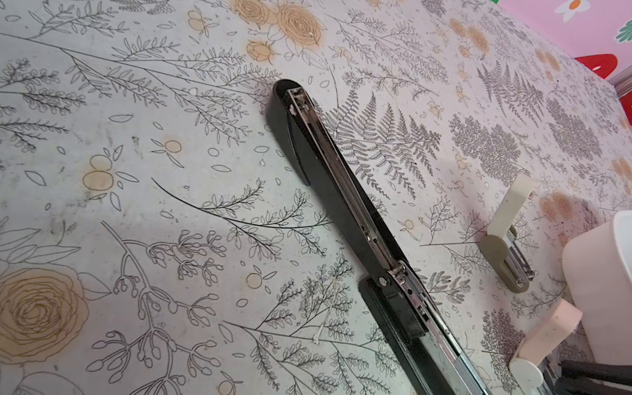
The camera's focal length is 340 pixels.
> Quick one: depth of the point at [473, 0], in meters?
0.509 m
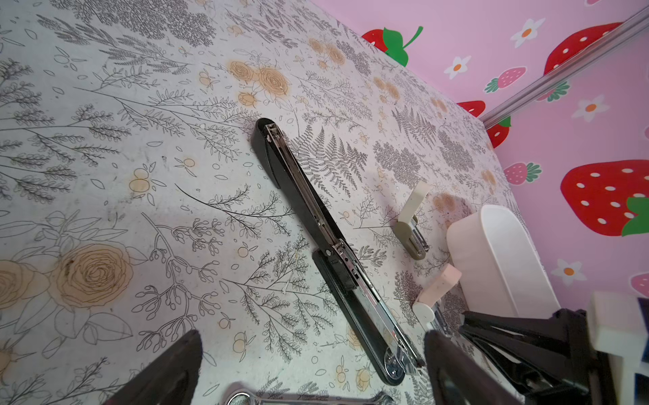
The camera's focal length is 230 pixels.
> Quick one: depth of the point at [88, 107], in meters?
0.180 m
